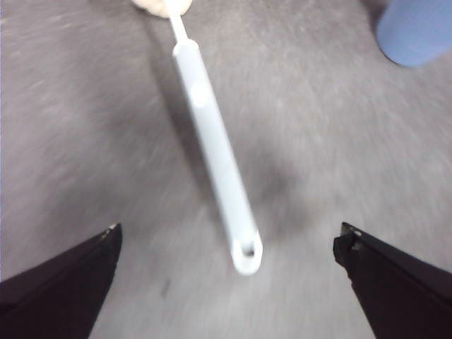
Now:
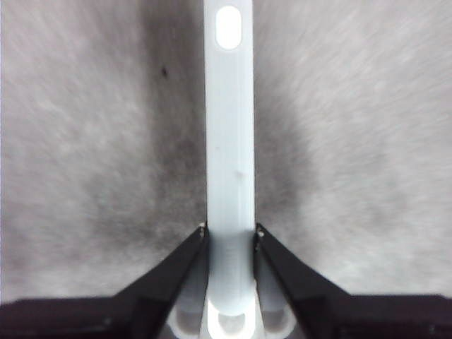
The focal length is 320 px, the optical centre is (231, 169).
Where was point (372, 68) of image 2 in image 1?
[321, 109]
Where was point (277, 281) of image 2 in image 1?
on the gripper
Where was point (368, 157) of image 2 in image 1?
[325, 160]
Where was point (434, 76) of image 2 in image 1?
[358, 112]
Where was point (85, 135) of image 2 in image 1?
[153, 153]
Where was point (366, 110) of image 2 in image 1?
[320, 133]
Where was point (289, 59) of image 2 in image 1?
[272, 106]
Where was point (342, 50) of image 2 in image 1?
[302, 100]
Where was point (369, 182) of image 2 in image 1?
[328, 175]
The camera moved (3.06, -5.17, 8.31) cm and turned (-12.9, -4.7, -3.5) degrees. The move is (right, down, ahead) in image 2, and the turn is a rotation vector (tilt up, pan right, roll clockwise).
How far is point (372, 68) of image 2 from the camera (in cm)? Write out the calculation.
In image 1: (321, 109)
Lens distortion: small
With the camera's turn undone = (321, 109) rotated by (12.9, 4.7, 3.5) degrees = (364, 34)
Disparity in y = 34 - 68 = -34 px
Pixels from centre = 34 - 169 = -135 px
Depth = (focal length * move down - pixels from centre * move ahead) / disparity = (320 * (-5.17) - (-135) * 8.31) / (-34) = (-1654.4 - (-1121.85)) / (-34) = -532.55 / (-34) = 15.7 cm
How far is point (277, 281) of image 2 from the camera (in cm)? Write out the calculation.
In image 1: it moves with the camera, so can't triangulate
Estimated depth ~ 9.1 cm
